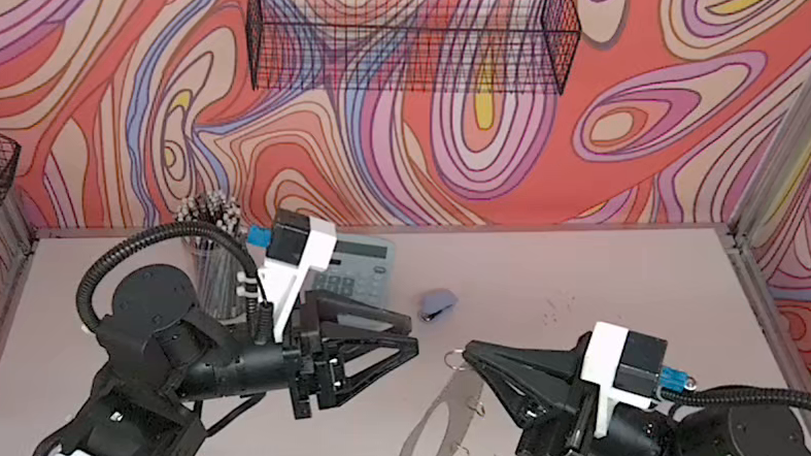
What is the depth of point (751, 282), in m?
1.242
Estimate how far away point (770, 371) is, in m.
1.084
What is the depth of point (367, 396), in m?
0.584
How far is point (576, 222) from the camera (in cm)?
128.9
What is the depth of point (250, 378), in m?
0.575
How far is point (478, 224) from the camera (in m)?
1.286
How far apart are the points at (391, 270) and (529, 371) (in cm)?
63.5
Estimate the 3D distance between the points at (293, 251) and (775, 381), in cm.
83.8
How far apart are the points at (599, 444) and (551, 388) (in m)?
0.057
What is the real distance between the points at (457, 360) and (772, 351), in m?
0.757
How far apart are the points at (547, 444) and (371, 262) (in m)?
0.632
